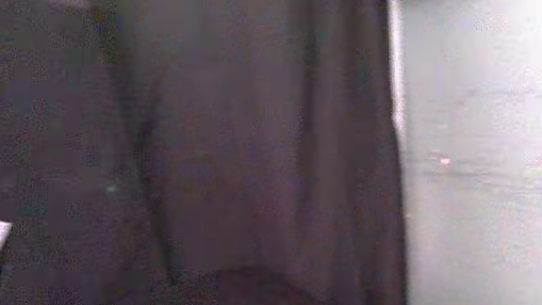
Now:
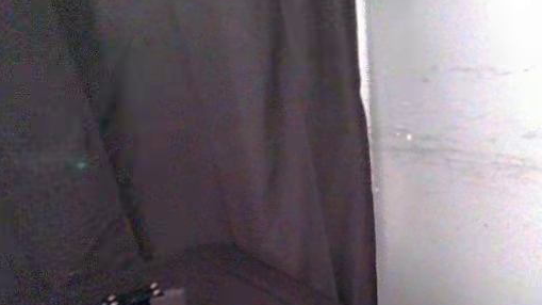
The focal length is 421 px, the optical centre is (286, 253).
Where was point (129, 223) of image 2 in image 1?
[158, 245]
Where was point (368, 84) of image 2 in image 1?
[403, 108]
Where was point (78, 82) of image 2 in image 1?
[114, 106]
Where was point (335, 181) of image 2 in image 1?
[368, 205]
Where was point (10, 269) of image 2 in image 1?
[40, 289]
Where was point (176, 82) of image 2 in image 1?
[209, 106]
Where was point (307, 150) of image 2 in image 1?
[339, 174]
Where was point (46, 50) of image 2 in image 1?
[85, 75]
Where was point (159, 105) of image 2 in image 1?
[192, 128]
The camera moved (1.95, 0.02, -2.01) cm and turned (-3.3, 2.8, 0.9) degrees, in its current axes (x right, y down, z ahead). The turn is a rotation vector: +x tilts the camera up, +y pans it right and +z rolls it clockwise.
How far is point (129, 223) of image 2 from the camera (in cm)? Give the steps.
Same point in image 1: (158, 245)
Lens distortion: small
Without the rotation = (158, 245) rotated by (3.3, -2.8, -0.9) degrees = (134, 223)
Shift in x = 134 - 129 = 5 px, too small to triangulate
Estimated depth ≈ 81.6 cm
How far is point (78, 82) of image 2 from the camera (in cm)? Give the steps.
Same point in image 1: (114, 106)
Lens distortion: small
Without the rotation = (114, 106) rotated by (3.3, -2.8, -0.9) degrees = (83, 78)
Shift in x = 83 - 78 = 5 px, too small to triangulate
Estimated depth ≈ 69.1 cm
